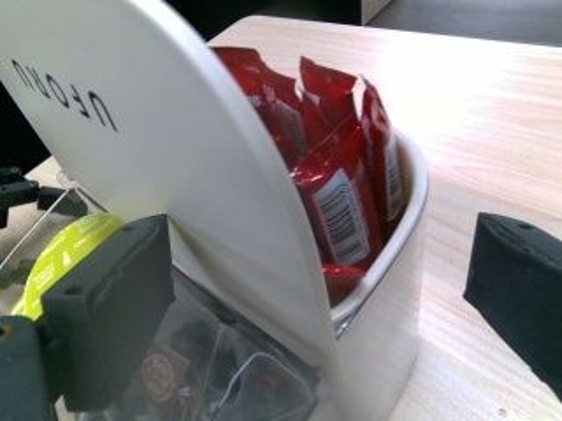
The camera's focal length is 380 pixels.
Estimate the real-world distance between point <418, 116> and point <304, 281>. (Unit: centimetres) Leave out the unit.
30.0

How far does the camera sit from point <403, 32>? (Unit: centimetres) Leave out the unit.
43.0

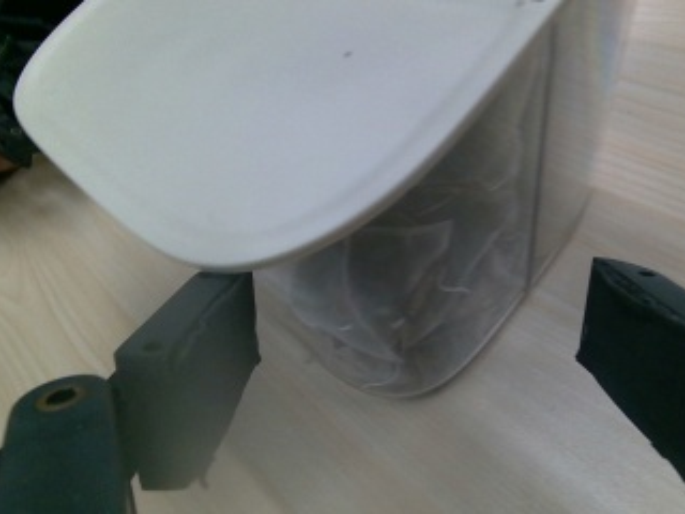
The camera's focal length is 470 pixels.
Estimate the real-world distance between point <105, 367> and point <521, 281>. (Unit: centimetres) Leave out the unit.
19.0

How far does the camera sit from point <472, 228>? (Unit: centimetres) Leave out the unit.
11.8

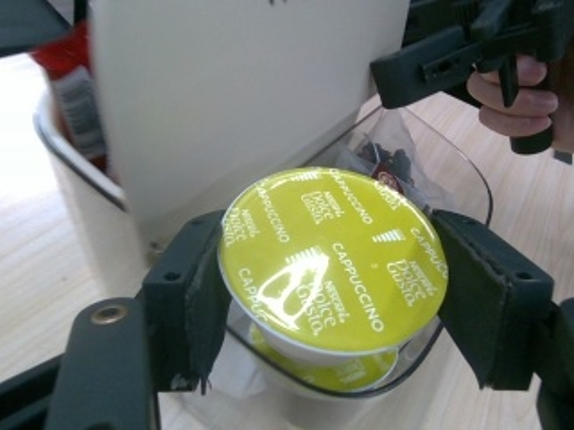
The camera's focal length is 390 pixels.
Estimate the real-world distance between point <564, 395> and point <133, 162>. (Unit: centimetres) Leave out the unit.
9.7

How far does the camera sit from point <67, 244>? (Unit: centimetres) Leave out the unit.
25.8

